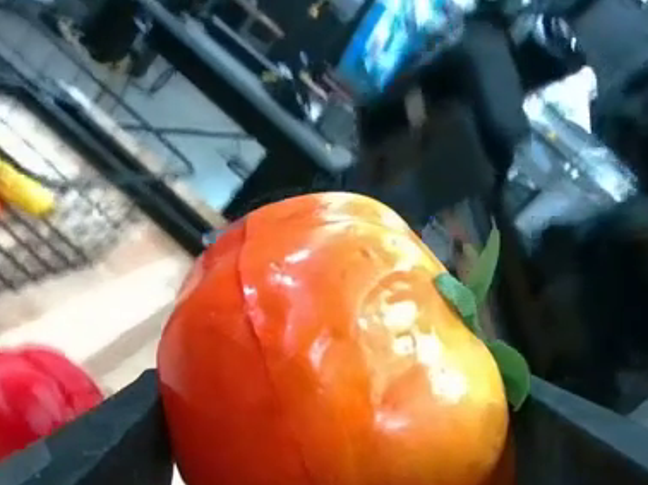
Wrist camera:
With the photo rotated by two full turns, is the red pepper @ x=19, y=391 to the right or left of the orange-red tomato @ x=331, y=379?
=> left
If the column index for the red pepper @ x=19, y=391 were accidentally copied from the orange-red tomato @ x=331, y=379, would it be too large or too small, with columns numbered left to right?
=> too large
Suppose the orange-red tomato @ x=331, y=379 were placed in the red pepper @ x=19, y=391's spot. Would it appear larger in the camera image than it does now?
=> no
